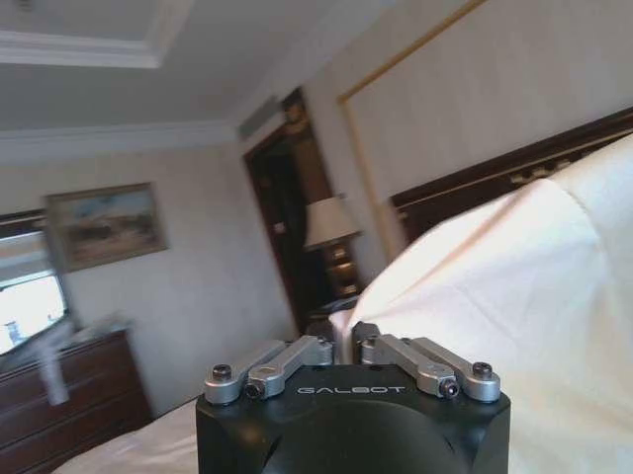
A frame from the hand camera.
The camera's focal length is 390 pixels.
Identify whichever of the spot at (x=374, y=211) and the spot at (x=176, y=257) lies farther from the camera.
spot at (x=176, y=257)
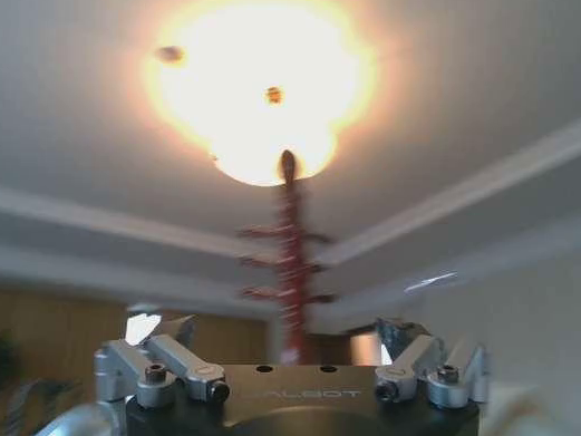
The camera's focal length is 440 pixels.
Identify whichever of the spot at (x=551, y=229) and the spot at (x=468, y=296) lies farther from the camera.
spot at (x=468, y=296)
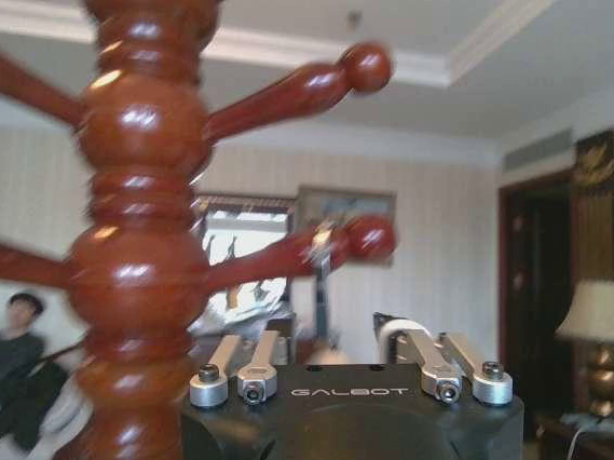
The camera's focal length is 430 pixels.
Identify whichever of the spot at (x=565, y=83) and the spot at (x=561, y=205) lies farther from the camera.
spot at (x=561, y=205)
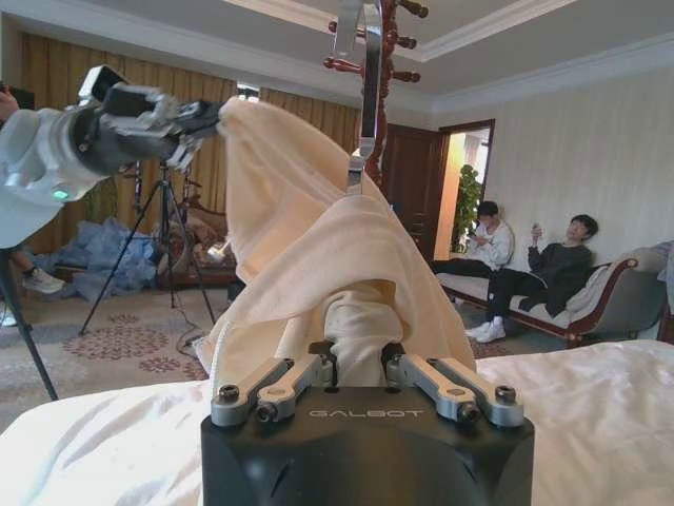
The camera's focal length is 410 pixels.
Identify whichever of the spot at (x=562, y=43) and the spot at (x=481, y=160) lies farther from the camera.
spot at (x=481, y=160)
